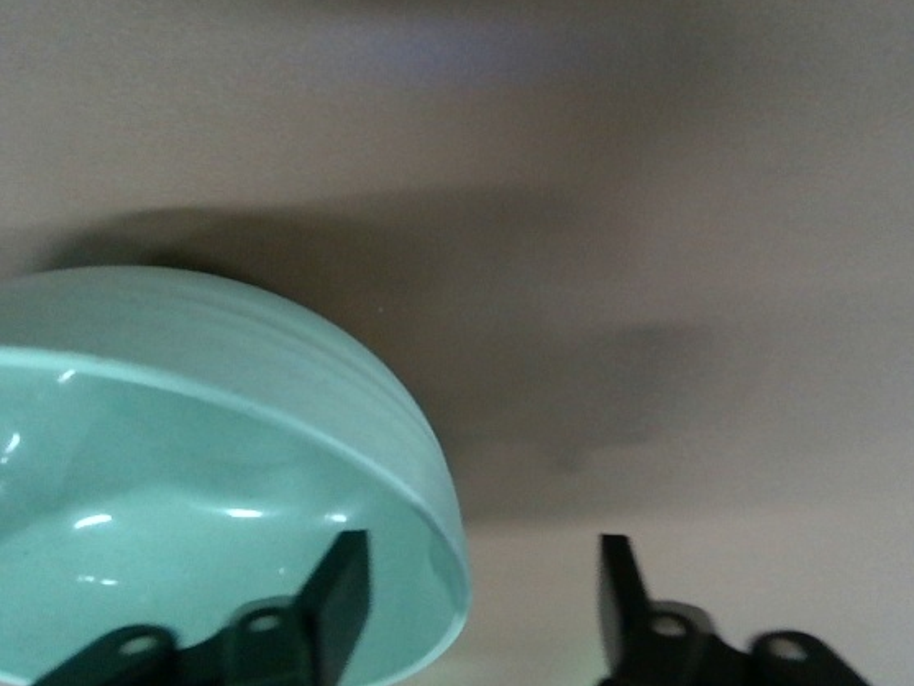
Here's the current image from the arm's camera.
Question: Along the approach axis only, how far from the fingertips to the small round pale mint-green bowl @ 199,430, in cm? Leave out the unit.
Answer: 1.1

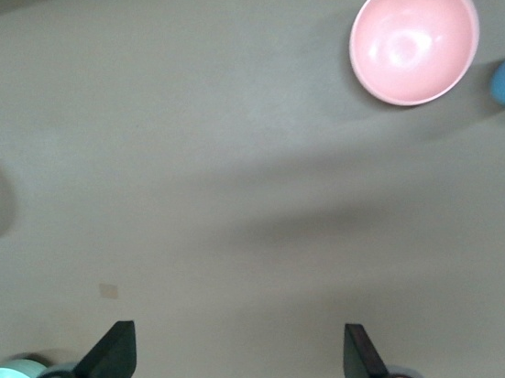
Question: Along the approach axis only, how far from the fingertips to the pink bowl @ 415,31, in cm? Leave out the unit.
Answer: 28.6

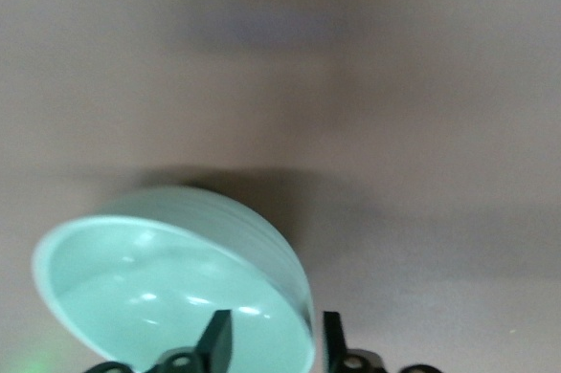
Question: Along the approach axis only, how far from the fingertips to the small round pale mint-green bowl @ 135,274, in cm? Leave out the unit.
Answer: 5.0

